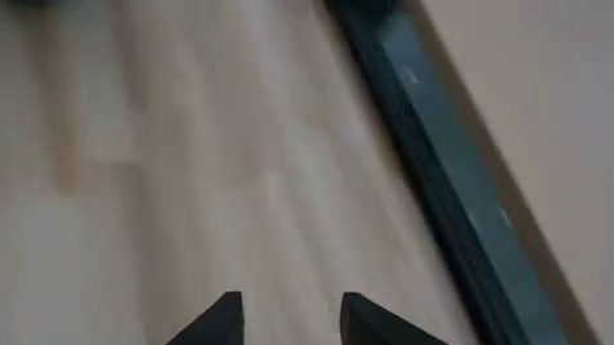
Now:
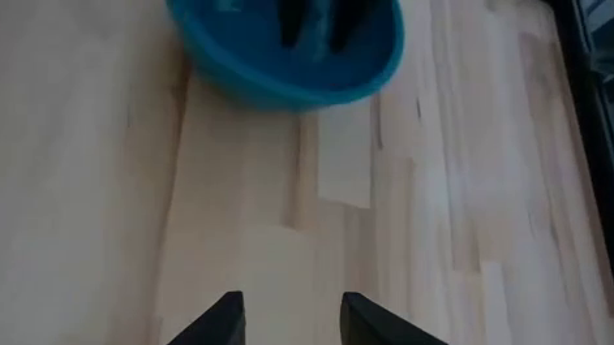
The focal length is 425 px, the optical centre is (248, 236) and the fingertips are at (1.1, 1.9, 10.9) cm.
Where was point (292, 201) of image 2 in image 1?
[61, 159]
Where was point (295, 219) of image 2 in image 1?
[69, 181]
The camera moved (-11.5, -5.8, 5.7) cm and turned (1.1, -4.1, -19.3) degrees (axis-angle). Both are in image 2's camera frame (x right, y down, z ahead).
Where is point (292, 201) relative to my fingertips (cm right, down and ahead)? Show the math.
Match in image 1: (61, 159)
Lens distortion: small
Without the rotation = (61, 159) rotated by (-1.1, 4.1, 19.3) degrees = (130, 118)
Shift in x = 130 - 292 = -162 px
Pixels from centre = 130 - 248 = -118 px
Depth = (focal length * move right - pixels from centre * move ahead) / shift = (425 * (-11.5) - (-118) * 5.7) / (-162) = (-4887.5 - (-672.6)) / (-162) = -4214.9 / (-162) = 26.0 cm
Right of the camera = (x - centre x) * depth / focal length = (292 - 248) * 26.0 / 425 = 2.7 cm
Down from the camera = (y - centre y) * depth / focal length = (201 - 236) * 26.0 / 425 = -2.1 cm
From the fingertips = (right, down, depth) - fingertips = (2.7, -2.1, 26.0) - (1.1, 1.9, 10.9) = (1.6, -4.0, 15.1) cm
Is that point where the fingertips would close? no
